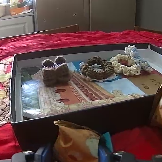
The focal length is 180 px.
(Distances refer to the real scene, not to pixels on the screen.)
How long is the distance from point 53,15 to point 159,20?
0.88 m

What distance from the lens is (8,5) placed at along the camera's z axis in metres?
1.70

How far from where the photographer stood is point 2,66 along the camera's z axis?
1.213 feet

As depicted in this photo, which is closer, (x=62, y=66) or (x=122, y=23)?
(x=62, y=66)

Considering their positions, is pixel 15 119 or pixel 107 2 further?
pixel 107 2

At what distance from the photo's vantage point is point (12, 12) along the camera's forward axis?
1.68 meters

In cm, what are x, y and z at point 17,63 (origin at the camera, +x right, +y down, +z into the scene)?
(-12.2, -3.6, 32.3)

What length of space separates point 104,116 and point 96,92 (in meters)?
0.09

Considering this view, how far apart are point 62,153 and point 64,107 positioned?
92mm

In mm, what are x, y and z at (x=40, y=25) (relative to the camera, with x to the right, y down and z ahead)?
(-323, -457, 1352)

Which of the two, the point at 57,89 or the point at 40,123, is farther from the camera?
the point at 57,89

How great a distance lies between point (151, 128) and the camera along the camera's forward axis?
7.52 inches

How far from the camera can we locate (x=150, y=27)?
146.3cm

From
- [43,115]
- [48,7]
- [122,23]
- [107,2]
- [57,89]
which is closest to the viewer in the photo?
[43,115]

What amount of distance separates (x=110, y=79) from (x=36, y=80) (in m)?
0.12

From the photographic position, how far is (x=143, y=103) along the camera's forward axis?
17.9 centimetres

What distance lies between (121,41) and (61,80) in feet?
1.17

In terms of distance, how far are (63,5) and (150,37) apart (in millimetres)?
922

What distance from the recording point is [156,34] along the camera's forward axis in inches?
27.73

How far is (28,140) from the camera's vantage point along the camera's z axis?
0.15m

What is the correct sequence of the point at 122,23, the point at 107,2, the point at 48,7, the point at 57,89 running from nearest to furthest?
the point at 57,89, the point at 48,7, the point at 107,2, the point at 122,23

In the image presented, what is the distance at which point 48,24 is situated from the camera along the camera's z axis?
4.489ft

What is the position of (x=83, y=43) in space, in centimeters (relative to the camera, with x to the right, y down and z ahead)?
(0.8, -11.0, 51.1)
